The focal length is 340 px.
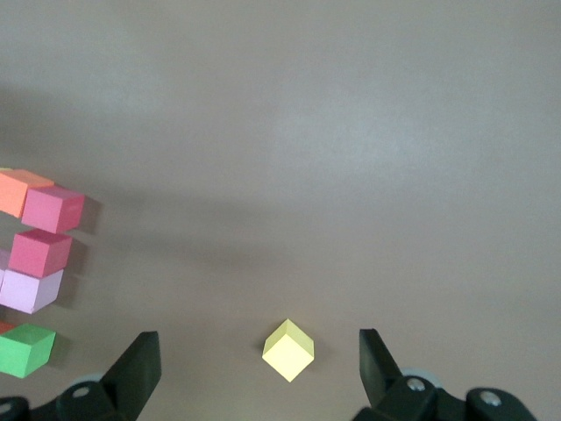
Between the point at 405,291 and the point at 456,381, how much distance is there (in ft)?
0.64

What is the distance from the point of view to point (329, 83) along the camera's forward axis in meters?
0.55

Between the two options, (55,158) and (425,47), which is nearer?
(425,47)

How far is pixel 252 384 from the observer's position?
2.068 ft

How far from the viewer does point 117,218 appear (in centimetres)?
60.0

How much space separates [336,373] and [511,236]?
387 mm

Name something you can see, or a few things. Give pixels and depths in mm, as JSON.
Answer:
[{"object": "loose yellow block", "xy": [287, 350], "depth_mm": 555}]

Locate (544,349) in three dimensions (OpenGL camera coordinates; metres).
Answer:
(0.458, -0.241, -0.588)

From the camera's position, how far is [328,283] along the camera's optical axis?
596 mm

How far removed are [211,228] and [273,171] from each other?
0.15 meters

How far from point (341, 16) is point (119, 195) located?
1.562 feet

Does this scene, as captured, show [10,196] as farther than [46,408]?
Yes

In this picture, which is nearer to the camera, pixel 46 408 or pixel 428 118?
pixel 46 408

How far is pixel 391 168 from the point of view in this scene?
1.842ft

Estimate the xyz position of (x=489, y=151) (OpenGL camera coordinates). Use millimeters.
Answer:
(337, 99, -548)

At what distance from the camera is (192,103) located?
56.5 centimetres

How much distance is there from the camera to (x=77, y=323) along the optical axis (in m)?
0.63

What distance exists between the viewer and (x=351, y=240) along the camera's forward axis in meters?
0.58
